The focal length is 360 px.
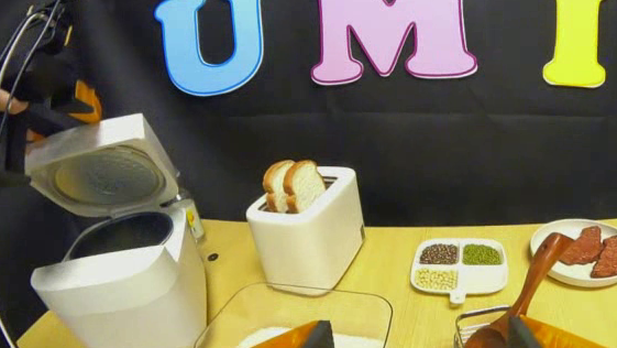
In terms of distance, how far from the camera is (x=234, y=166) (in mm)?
873

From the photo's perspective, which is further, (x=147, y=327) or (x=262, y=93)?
(x=262, y=93)

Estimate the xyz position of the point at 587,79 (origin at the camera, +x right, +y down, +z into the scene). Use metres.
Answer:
(0.600, -0.247, 0.566)

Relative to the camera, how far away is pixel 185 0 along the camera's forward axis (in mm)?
731

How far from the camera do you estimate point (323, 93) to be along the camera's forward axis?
0.755 m

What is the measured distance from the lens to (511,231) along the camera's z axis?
0.592 meters

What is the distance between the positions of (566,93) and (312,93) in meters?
0.572

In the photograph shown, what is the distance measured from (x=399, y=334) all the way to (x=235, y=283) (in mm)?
322

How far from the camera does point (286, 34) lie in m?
0.726

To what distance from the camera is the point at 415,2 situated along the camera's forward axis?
2.067ft

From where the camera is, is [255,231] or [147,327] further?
[255,231]

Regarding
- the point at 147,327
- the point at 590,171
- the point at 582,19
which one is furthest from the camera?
the point at 590,171

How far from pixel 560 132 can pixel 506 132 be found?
134mm

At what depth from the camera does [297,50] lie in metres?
0.733

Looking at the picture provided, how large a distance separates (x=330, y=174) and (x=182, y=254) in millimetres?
317

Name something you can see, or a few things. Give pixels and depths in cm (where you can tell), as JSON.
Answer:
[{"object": "white toaster", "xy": [305, 232], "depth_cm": 50.3}, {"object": "white rice cooker", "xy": [123, 293]}, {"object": "wooden spoon", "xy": [519, 298], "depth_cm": 28.4}]

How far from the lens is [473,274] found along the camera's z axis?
1.602ft

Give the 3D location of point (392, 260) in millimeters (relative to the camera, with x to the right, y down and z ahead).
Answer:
(145, 178, 603)
